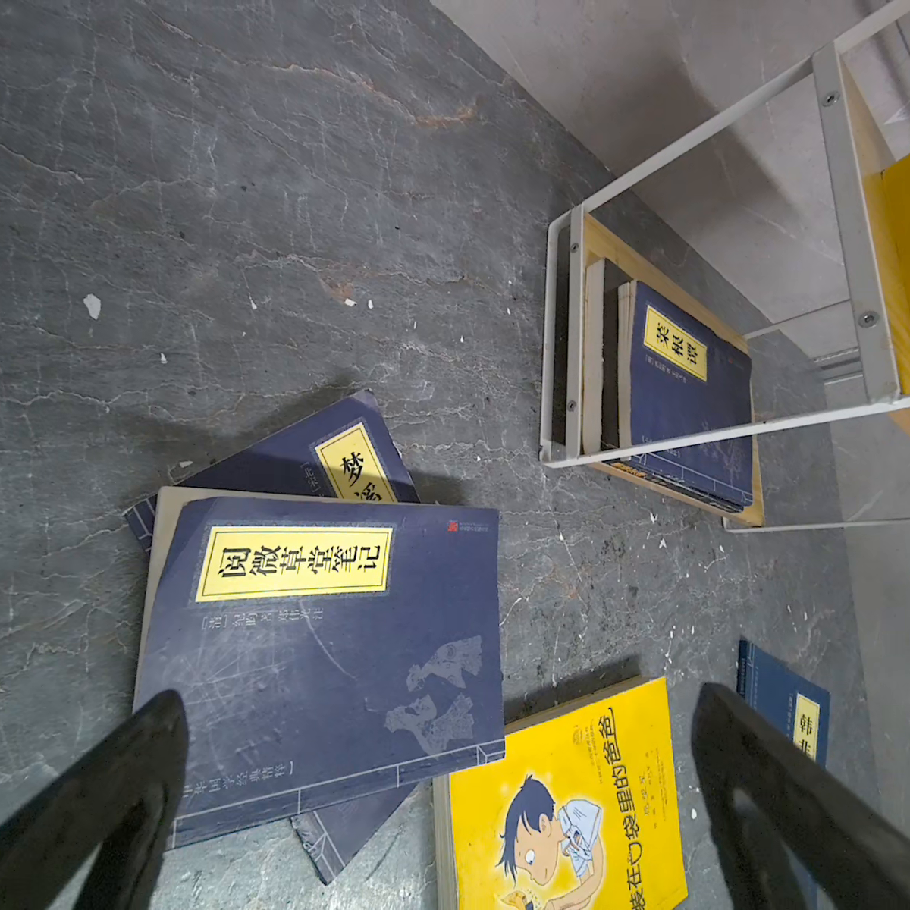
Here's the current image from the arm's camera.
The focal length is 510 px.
Hey, quick one: is the yellow label @ (258, 560) or the navy book @ (324, 617) the smaller object in real life?
=> The yellow label.
In image coordinates, must the yellow cartoon book @ (557, 826) move up or down to reach the yellow label @ (258, 560)?
=> Up.
Going by the photo, to move the yellow cartoon book @ (557, 826) to where the navy book @ (324, 617) is, would you go right or left?
=> Left.
The yellow label @ (258, 560) is where the yellow cartoon book @ (557, 826) has to end up. Which way does it move, left or right?
=> Left.
In this wrist-camera shot, is the dark-covered book @ (334, 456) to the right or the left of the yellow cartoon book @ (557, 826)?
=> Left.
Vertically in the image, from the yellow cartoon book @ (557, 826) to the dark-covered book @ (334, 456): up or down?
=> Up.
In image coordinates, must the navy book @ (324, 617) move up or down to reach the yellow cartoon book @ (557, 826)?
=> Down.
